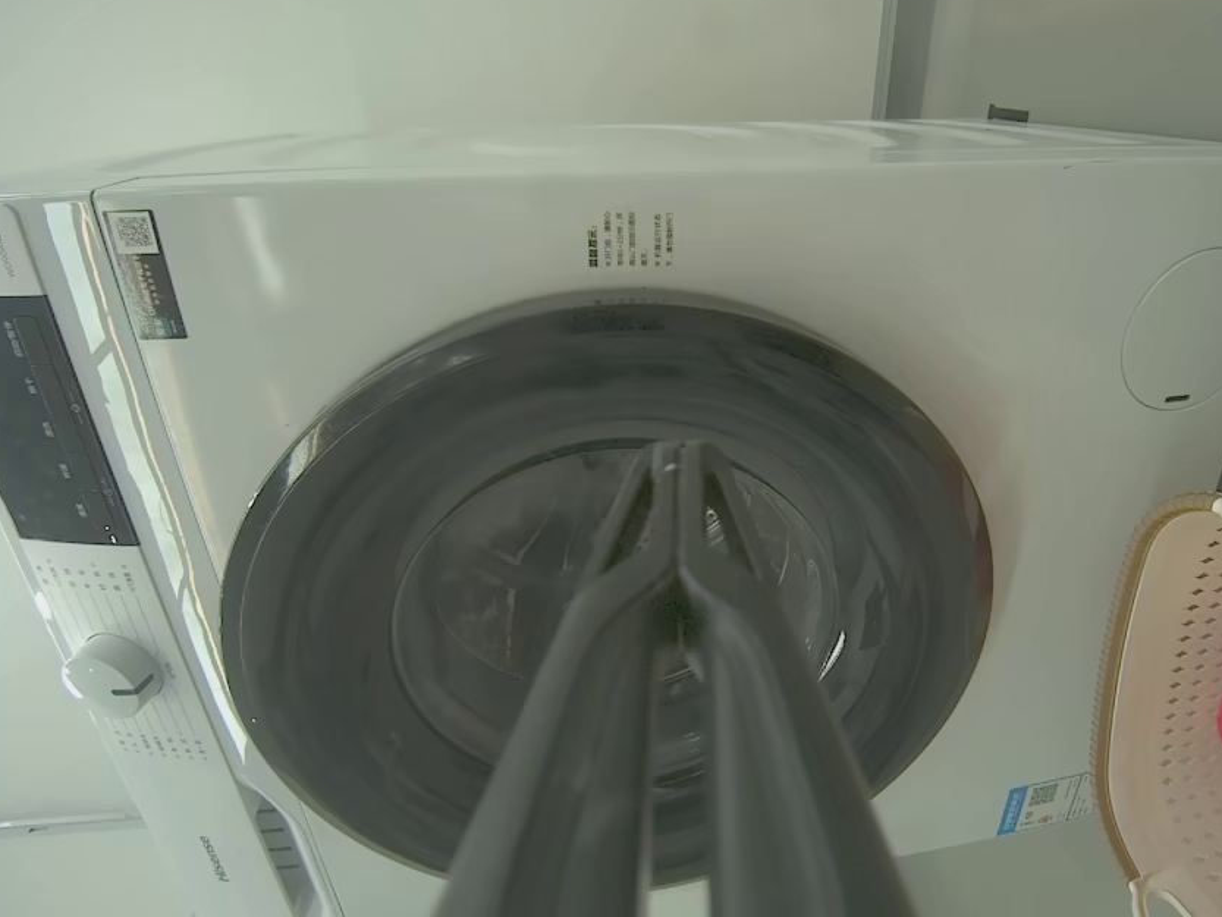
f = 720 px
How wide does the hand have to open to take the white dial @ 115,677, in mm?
57
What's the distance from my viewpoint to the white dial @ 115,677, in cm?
47.7
